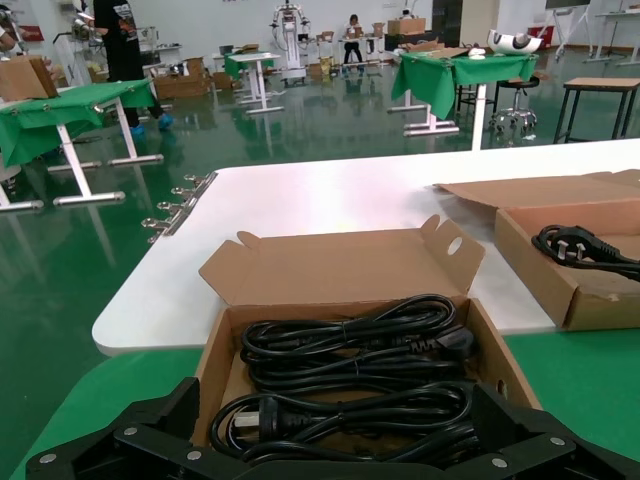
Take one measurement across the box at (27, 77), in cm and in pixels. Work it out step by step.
Real size ≈ 25.5 cm
Edges: (26, 56), (29, 98)
Size in pixels = √((29 - 26)² + (98 - 56)²) = 42 px
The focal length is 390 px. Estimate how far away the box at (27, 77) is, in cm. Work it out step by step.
Depth = focal length · real size / size in pixels = 390 · 25.5 / 42 = 236.8 cm
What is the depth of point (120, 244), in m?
2.19
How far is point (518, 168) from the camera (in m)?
0.71
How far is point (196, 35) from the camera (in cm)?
590.0
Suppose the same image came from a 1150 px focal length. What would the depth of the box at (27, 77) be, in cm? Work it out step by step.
Depth = focal length · real size / size in pixels = 1150 · 25.5 / 42 = 698.2 cm
